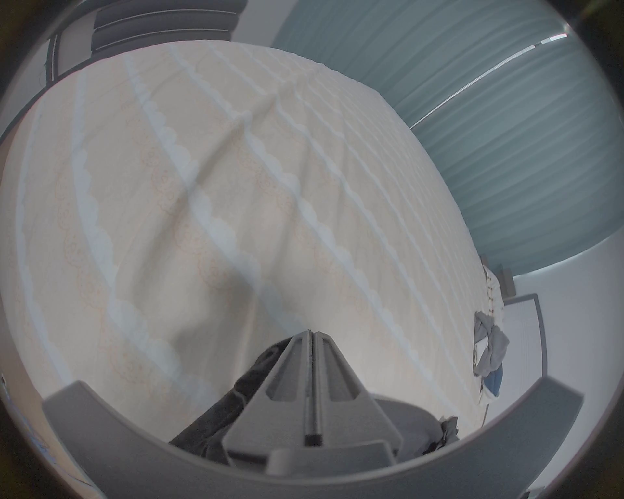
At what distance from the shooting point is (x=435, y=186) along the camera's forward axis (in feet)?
1.818

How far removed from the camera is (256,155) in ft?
0.452

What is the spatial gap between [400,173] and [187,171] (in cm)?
38.8

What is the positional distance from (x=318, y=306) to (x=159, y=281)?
10.9cm

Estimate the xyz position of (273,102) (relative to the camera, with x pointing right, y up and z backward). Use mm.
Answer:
(-50, 196, -176)

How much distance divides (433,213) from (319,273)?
0.422m

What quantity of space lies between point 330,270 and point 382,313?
0.268ft

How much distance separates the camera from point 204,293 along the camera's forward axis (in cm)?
8.8

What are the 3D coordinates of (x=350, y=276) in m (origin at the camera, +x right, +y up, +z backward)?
(0.038, -0.025, -0.157)

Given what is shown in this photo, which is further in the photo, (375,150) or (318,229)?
(375,150)

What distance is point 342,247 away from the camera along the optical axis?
0.162m

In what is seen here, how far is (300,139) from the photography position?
0.584 feet

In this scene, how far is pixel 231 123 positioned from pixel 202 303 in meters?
0.162

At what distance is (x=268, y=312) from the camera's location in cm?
10.7

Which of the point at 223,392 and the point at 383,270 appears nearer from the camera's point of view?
the point at 223,392

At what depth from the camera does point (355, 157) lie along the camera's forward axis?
0.774ft

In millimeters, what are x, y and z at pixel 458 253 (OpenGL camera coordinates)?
(512, -12, -466)

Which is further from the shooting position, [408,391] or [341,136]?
[341,136]

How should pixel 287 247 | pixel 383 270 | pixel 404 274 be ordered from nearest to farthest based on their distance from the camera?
pixel 287 247, pixel 383 270, pixel 404 274

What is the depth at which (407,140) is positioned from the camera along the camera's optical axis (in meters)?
0.563

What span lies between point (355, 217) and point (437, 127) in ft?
4.561

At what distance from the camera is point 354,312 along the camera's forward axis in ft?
0.483

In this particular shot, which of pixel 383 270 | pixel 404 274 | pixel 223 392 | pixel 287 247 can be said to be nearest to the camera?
pixel 223 392
